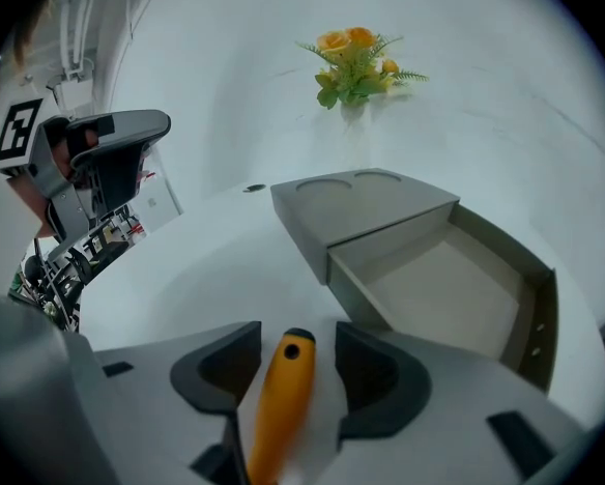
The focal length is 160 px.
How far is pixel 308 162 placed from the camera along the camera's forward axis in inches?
16.51

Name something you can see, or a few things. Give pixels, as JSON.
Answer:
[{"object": "open grey box-shaped container", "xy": [433, 278]}, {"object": "orange-handled screwdriver", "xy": [277, 408]}]

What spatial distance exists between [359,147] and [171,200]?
3.759 feet

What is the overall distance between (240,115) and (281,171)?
0.232 meters

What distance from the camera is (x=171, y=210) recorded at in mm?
872

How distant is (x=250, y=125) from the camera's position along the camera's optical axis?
16.47 inches

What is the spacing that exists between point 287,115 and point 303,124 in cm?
5.3

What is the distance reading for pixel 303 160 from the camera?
0.422 m

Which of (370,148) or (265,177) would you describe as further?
(265,177)

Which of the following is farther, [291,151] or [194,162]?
[194,162]

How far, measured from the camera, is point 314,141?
0.374m

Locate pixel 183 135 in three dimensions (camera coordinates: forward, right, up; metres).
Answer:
(0.553, -0.559, 0.516)

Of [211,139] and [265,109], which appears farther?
[211,139]

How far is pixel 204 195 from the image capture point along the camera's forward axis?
29.38 inches

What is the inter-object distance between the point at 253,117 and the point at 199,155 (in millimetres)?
374

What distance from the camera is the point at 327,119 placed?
1.066 feet

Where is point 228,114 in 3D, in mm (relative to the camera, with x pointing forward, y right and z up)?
(417, -247, 436)

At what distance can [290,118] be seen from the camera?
36.0 centimetres
